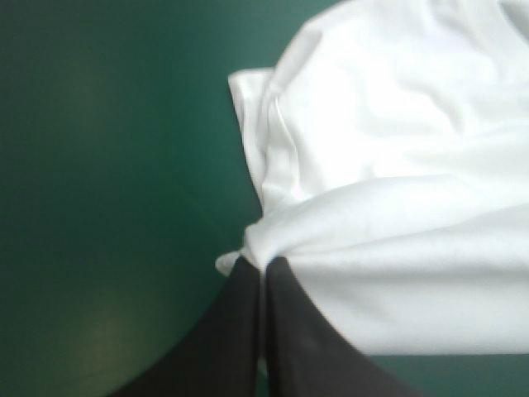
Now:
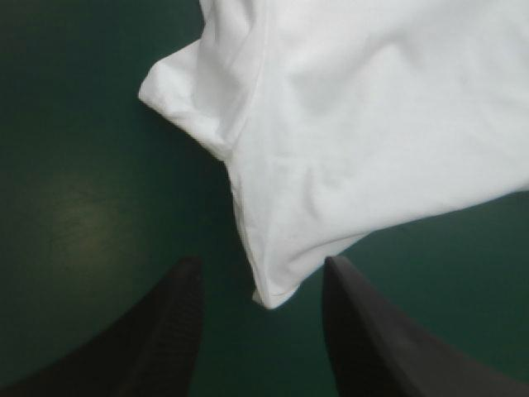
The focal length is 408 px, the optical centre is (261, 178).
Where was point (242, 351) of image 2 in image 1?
out of view
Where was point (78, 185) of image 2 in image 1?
out of view
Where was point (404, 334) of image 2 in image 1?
on the gripper
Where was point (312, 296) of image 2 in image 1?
out of view
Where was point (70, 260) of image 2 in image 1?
out of view
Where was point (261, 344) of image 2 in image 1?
out of view
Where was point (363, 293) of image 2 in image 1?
on the gripper
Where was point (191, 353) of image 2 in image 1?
on the gripper
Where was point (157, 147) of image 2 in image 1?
out of view
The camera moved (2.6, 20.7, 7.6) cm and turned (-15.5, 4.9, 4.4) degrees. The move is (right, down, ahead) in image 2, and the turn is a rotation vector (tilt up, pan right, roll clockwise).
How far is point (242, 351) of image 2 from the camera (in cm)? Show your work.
In image 1: out of view, so can't triangulate
Depth ≈ 23.8 cm
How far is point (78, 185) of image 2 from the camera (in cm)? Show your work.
In image 1: out of view, so can't triangulate
Depth ≈ 22.8 cm
